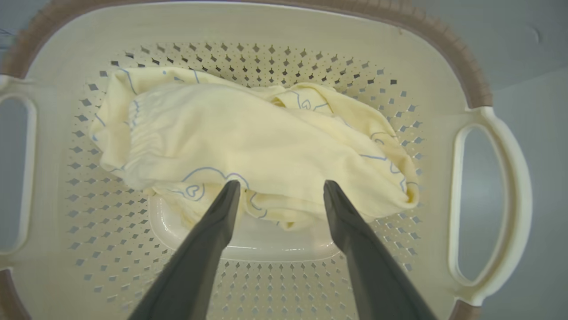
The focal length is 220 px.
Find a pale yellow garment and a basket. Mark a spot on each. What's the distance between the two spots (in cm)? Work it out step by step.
Pale yellow garment: pixel (192, 131), depth ≈ 15.0 cm
Basket: pixel (365, 47), depth ≈ 14.7 cm
Gap in the image plane ≈ 13.2 cm
Depth gap = 15.0 - 14.7 = 0.3 cm
Total distance = sqrt(gap in the image plane^2 + depth gap^2) = sqrt(13.2^2 + 0.3^2) = 13.2 cm
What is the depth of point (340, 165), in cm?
15.7
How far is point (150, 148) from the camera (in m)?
0.152
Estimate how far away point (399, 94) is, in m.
0.164
